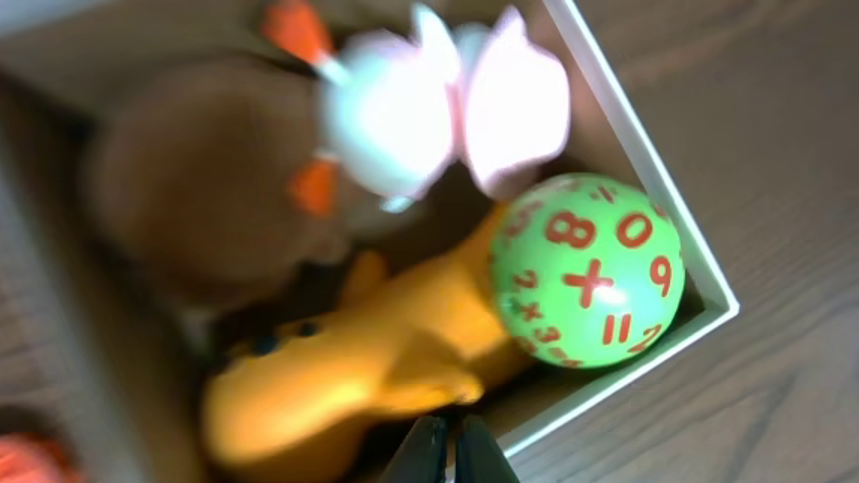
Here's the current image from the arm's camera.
(1) If the green ball got shoved away from the yellow toy at (398, 357), would it move to the right from the camera's view?
Solution: yes
(2) On the horizontal interval spanning the centers of the green ball and the pink toy at (441, 98), which end, right or left, is the pink toy at (441, 98) at?
Solution: left
(3) If the items were listed from top to bottom as they appear in the image, would the pink toy at (441, 98) come after the green ball?
Solution: no
